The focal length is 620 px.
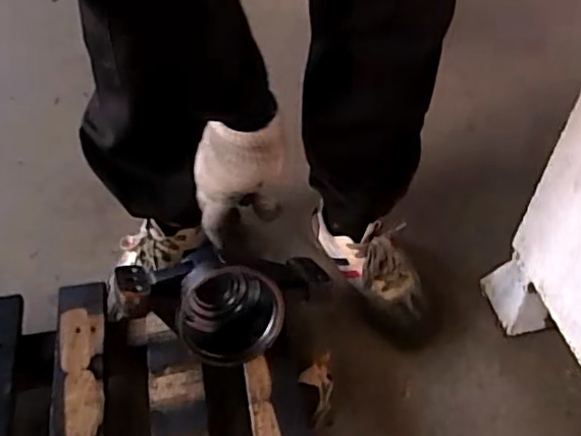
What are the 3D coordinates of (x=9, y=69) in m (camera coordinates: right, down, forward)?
(-0.527, -0.278, 1.155)

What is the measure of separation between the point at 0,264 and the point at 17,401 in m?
0.282

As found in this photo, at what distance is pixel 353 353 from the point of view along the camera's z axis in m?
0.814

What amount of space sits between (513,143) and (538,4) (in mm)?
582

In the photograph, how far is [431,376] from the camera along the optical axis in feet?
2.632

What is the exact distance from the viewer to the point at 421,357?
821 millimetres

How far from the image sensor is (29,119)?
1086mm

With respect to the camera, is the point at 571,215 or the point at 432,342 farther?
the point at 432,342

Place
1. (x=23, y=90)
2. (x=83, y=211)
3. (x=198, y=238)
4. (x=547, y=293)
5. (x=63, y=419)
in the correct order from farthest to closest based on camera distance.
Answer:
(x=23, y=90), (x=83, y=211), (x=198, y=238), (x=547, y=293), (x=63, y=419)

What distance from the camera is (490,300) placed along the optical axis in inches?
33.90

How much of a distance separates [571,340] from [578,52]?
87.7 cm

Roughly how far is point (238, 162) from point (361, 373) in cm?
37.1

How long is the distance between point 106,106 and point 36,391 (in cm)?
32.7

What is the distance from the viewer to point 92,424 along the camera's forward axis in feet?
2.133

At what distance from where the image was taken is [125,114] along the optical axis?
607 millimetres

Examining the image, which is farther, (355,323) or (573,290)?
(355,323)

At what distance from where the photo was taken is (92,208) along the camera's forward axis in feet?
3.108

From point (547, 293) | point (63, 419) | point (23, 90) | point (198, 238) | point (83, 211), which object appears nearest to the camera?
point (63, 419)

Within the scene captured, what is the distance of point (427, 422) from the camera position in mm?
761

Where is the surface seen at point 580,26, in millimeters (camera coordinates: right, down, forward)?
(647, -426, 1372)

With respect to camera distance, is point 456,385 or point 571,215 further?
point 456,385

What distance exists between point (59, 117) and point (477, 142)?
0.735m

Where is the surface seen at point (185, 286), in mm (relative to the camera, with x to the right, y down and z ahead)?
(-108, 71, 631)
